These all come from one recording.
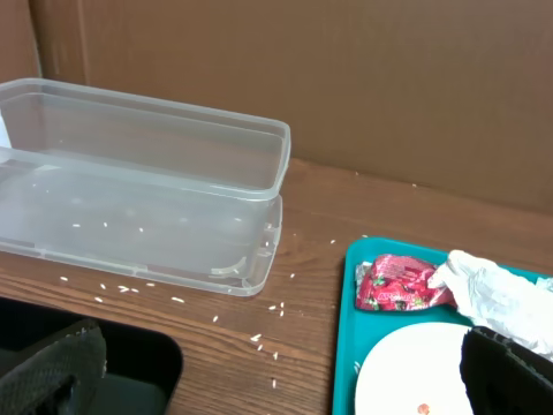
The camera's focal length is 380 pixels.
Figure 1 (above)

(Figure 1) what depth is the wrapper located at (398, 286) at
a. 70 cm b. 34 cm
b
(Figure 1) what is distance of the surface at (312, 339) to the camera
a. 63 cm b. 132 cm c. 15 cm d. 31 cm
d
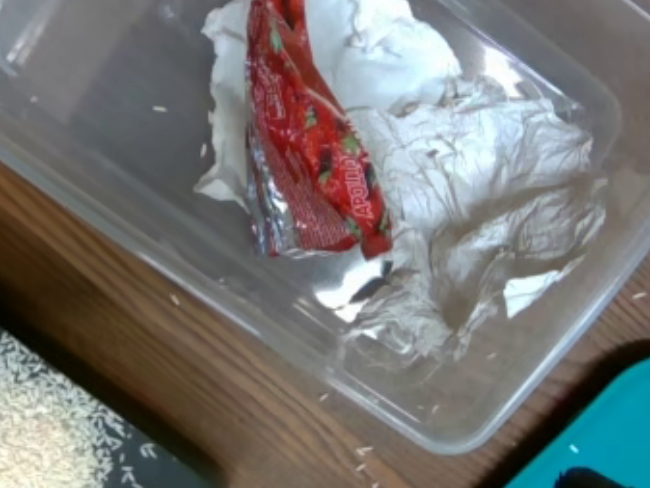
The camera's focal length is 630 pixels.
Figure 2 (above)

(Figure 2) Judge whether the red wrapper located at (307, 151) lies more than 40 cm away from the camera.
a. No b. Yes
a
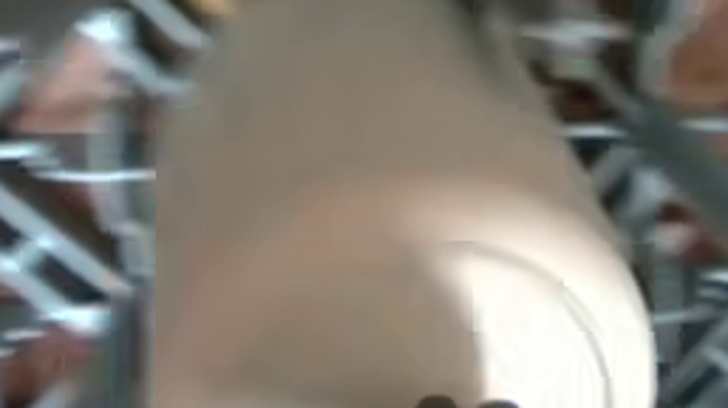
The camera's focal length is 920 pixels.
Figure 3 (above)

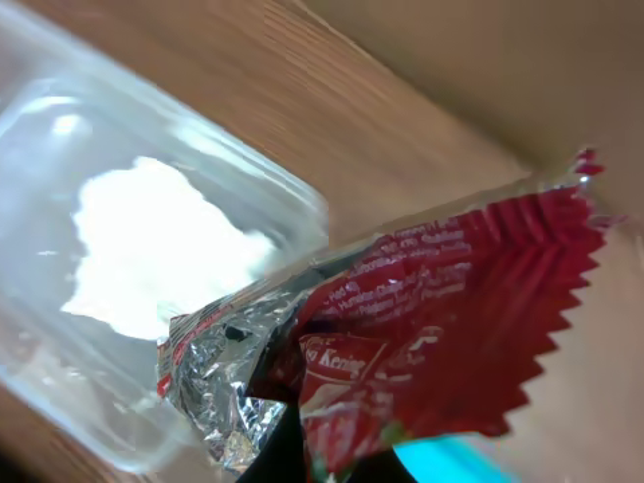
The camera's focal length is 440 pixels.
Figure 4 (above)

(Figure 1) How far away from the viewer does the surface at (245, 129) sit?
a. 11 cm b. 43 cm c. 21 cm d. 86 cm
b
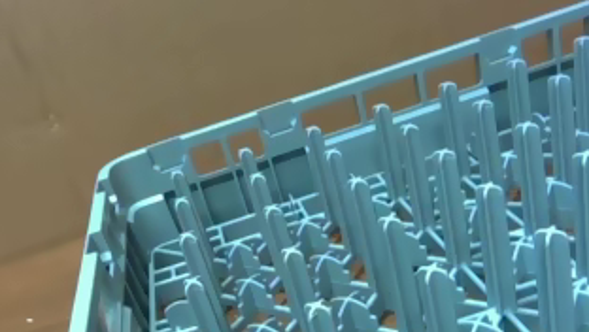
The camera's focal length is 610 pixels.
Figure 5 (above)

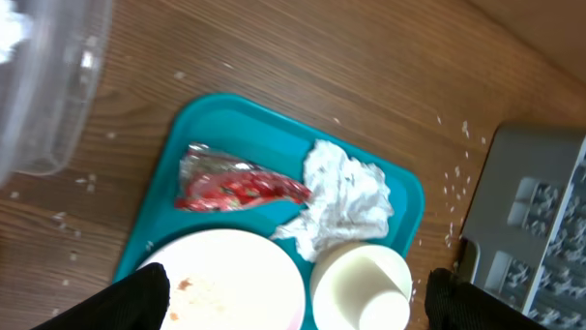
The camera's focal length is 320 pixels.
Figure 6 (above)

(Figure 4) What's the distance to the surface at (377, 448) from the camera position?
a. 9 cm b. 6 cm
b
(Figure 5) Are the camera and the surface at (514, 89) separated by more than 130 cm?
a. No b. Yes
a
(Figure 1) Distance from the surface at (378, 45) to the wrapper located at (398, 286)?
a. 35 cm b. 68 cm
a
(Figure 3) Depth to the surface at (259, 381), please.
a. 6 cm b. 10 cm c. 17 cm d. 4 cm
b
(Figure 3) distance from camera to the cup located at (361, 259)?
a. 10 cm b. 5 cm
a
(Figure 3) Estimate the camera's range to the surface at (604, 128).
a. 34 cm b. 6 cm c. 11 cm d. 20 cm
d
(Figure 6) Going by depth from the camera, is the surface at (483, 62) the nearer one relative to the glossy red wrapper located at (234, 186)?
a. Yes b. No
b
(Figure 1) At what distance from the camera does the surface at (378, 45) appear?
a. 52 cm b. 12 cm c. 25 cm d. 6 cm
a
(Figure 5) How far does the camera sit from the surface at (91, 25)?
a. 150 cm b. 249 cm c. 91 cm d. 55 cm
d
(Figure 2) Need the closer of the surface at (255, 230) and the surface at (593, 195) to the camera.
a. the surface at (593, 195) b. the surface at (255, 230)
a
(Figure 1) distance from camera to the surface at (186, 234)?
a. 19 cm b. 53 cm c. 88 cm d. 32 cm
d
